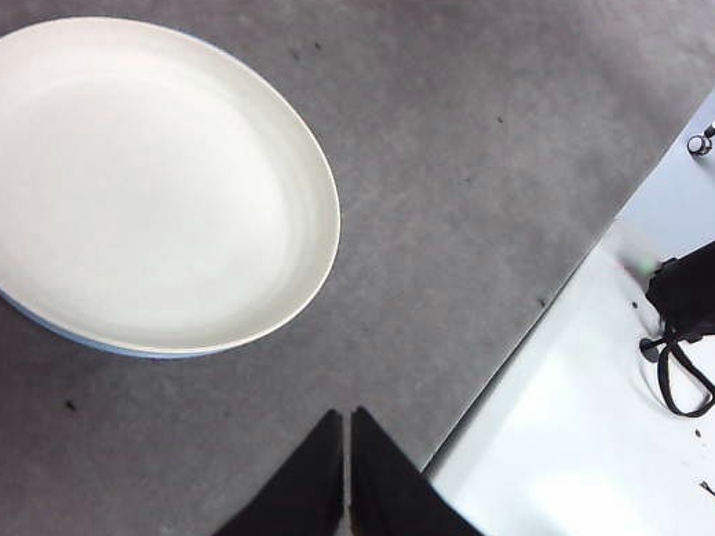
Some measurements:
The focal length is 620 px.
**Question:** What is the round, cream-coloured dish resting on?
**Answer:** The dish is resting on a dark grey surface.

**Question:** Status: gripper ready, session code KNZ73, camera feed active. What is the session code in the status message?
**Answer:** KNZ73

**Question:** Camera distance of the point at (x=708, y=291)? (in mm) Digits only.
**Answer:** 477

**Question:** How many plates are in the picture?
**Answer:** One plate

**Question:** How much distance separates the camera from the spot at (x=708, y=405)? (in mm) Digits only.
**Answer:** 496

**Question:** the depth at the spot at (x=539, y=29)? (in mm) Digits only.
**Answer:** 607

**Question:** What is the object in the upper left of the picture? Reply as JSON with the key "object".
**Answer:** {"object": "plate"}

